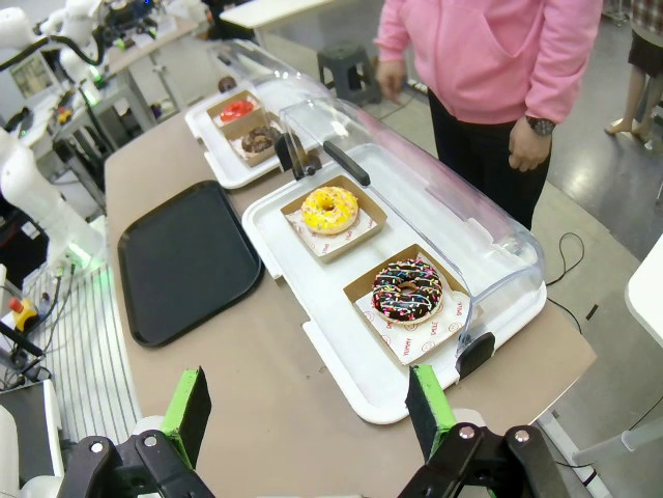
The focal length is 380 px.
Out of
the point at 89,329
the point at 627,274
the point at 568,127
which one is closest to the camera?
the point at 89,329

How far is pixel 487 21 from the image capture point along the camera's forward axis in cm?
55.3

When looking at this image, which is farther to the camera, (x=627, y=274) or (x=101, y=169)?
(x=101, y=169)

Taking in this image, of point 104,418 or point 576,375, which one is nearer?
point 576,375

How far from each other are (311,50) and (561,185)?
2563 mm

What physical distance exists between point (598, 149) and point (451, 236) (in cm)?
209.8

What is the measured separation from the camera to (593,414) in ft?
3.427

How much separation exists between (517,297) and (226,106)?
0.910 meters

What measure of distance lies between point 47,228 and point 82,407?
0.504m

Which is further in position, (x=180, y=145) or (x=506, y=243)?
(x=180, y=145)

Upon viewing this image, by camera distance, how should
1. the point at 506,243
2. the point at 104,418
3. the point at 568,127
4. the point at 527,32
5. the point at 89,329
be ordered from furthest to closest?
1. the point at 568,127
2. the point at 89,329
3. the point at 104,418
4. the point at 527,32
5. the point at 506,243

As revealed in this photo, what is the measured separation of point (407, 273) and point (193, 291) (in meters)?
0.365

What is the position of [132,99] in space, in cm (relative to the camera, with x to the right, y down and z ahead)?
(-125.5, -98.6, 198.0)

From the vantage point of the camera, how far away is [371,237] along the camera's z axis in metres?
0.589

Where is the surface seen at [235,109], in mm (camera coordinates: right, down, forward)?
(-254, -386, 915)

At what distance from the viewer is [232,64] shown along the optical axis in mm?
726

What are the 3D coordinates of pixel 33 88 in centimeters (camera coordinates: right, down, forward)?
(-251.8, -141.3, 220.3)

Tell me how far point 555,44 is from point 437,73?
286mm

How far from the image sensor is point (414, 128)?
2142 millimetres

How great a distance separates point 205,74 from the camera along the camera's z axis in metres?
3.261

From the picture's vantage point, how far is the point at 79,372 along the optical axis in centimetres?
71.8

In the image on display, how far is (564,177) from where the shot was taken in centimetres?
170.7

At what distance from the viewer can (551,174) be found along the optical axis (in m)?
1.738
